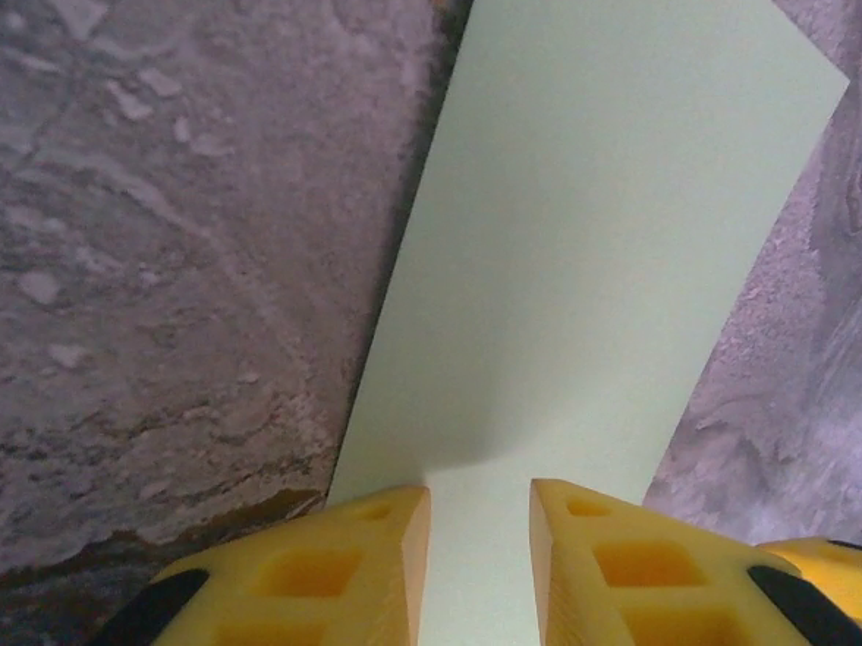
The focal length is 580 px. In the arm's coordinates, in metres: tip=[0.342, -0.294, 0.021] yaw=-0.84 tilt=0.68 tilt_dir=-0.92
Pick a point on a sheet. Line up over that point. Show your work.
Sheet: at (604, 207)
Spot straight below the gripper: (454, 493)
Offset right in the picture ≈ 0.029 m
Offset up in the picture ≈ 0.044 m
Picture right, in the arm's axes = (cos(yaw), sin(yaw)) = (cos(-0.84), sin(-0.84)) = (0.667, -0.745)
Picture up, in the arm's axes = (-sin(yaw), cos(yaw)) = (0.745, 0.667)
Move = offset right * picture right + offset up * picture up = 0.029 * (0.667, -0.745) + 0.044 * (0.745, 0.667) = (0.052, 0.008) m
Goal = tip + move = (0.342, -0.294) + (0.052, 0.008) = (0.394, -0.286) m
Distance to move = sqrt(0.052^2 + 0.008^2) = 0.053 m
Lined up to begin with (within 0.02 m)? 0.053 >= 0.02, so no
